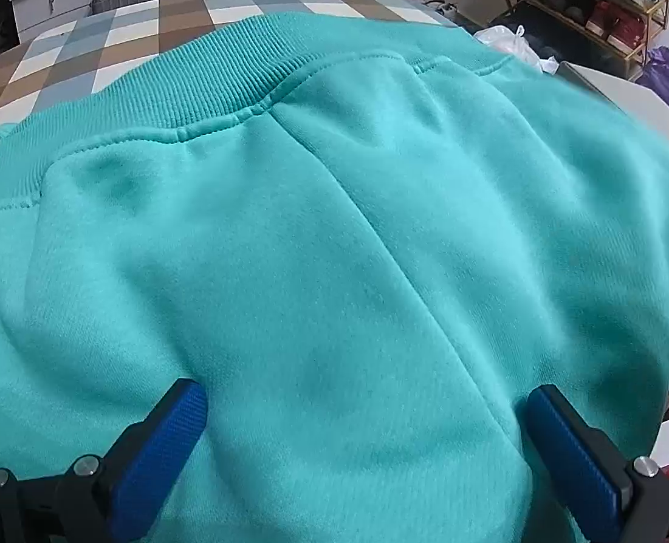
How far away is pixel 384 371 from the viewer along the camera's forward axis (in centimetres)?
10.1

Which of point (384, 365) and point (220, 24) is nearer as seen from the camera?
point (384, 365)

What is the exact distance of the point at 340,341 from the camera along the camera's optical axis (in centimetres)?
10.6

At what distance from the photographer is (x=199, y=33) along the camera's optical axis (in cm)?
34.0

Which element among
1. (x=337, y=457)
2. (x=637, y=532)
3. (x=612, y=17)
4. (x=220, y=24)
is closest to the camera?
(x=637, y=532)

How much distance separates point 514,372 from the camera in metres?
0.107

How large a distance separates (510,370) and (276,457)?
76mm

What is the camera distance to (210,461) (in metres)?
0.095

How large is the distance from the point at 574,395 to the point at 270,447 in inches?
3.99

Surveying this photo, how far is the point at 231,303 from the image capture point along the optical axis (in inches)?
4.38

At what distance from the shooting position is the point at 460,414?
3.75 inches

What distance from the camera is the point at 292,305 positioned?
11.0 centimetres

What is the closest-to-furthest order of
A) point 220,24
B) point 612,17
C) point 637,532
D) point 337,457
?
point 637,532 < point 337,457 < point 220,24 < point 612,17

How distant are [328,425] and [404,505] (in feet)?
0.103

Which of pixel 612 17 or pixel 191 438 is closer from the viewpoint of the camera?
pixel 191 438

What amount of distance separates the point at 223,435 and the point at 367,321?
54 millimetres

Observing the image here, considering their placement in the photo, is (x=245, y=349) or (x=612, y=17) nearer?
(x=245, y=349)

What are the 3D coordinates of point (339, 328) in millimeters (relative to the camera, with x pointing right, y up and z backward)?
(2, -17, -107)

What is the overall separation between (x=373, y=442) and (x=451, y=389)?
0.026 metres

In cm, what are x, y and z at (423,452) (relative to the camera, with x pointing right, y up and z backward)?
(2.4, -5.0, -9.2)

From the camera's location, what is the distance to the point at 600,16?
2.751ft

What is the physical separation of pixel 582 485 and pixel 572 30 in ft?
5.256

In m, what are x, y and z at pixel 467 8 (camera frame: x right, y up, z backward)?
(0.705, 1.497, -1.615)
